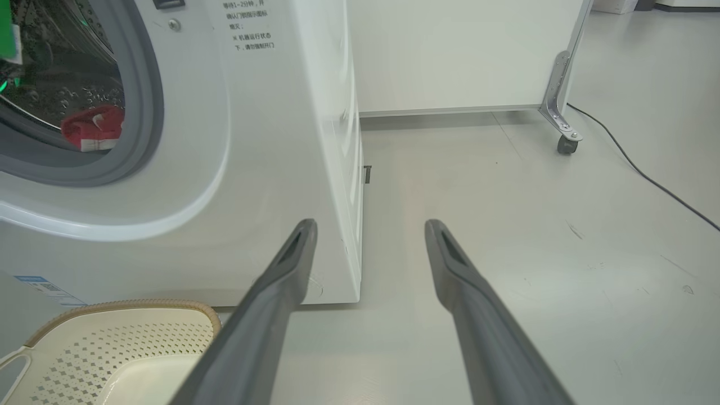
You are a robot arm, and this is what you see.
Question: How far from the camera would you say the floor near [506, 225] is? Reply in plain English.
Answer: Seen from the camera, the floor near [506, 225] lies at a depth of 584mm.

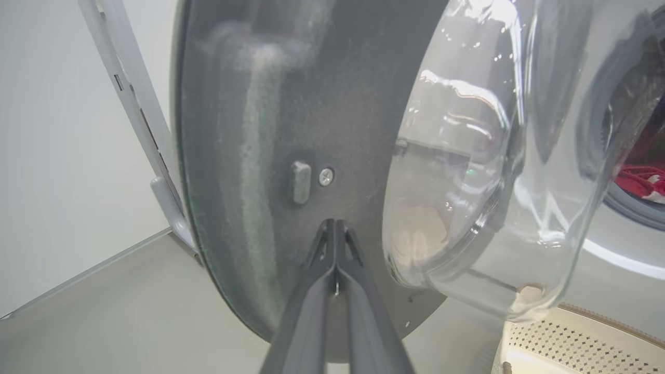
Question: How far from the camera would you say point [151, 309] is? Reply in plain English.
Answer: Seen from the camera, point [151, 309] lies at a depth of 563mm.

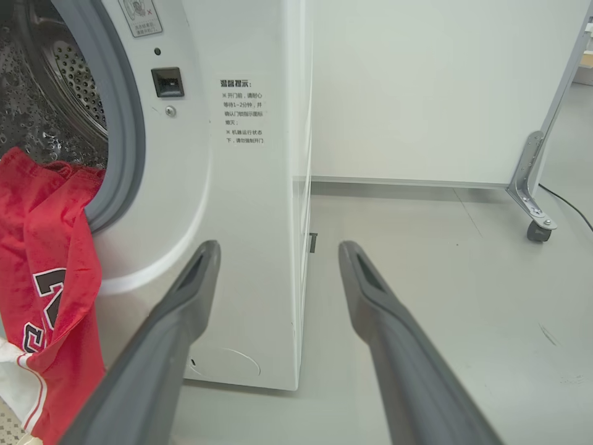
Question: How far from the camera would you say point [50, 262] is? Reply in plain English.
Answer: Seen from the camera, point [50, 262] lies at a depth of 300mm.

